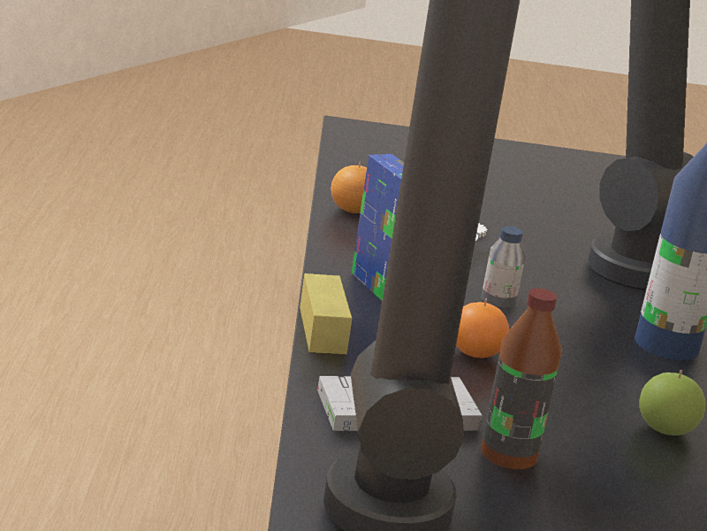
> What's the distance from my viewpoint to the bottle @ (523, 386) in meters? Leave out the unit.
1.35
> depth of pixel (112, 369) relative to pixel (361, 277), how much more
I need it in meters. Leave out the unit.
1.07
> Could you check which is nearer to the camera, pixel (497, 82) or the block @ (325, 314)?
pixel (497, 82)
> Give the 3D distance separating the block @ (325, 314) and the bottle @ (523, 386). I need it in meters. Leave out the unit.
0.31
